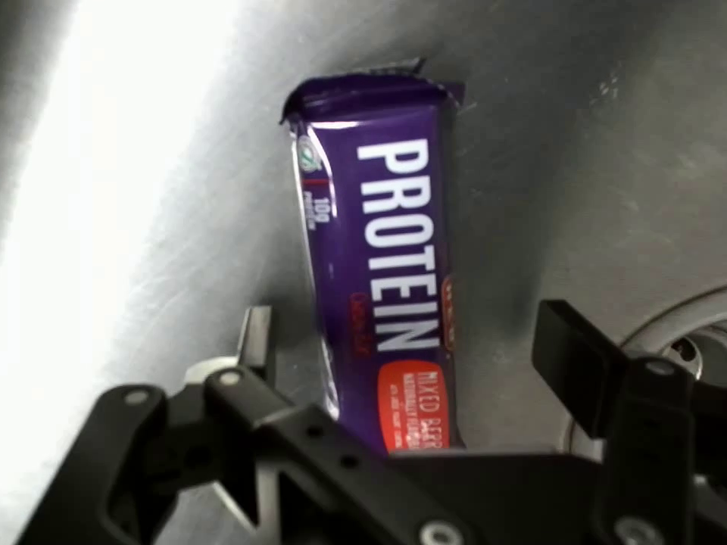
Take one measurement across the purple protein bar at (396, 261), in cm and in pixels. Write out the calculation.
Real size ~ 3.7 cm
Endpoints: (310, 262), (449, 261)
Size in the image = sqrt((449 - 310)**2 + (262 - 261)**2) = 139 px
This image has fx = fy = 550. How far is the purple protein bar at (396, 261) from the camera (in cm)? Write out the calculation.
Distance from the camera = focal length * real size / size in the image = 550 * 3.7 / 139 = 14.6 cm
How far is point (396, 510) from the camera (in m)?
0.073
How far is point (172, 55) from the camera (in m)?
0.147
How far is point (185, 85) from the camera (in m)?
0.149
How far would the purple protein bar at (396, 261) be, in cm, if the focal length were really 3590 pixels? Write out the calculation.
Distance from the camera = focal length * real size / size in the image = 3590 * 3.7 / 139 = 95.6 cm
